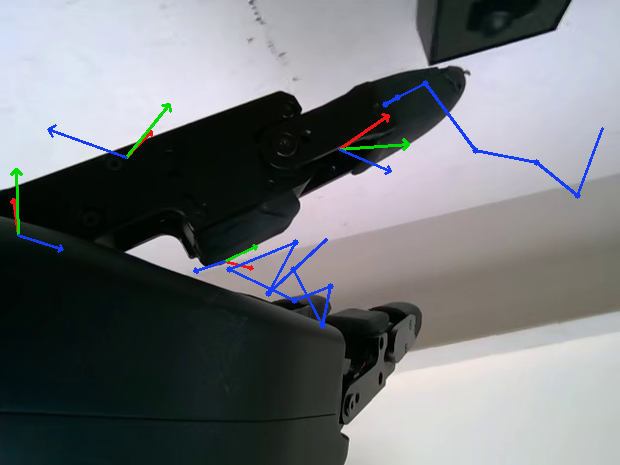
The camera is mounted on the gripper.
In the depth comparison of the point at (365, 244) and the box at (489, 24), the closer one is the box at (489, 24).
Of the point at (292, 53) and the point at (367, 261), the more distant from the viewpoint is the point at (367, 261).
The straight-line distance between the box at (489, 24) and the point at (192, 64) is 20.8 cm.
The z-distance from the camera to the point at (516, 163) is 61.9 cm.
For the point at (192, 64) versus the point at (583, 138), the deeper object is the point at (583, 138).
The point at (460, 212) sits 82.3 cm from the camera.
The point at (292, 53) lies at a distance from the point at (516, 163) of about 47.7 cm.
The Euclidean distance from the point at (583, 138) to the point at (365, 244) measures 46.1 cm.
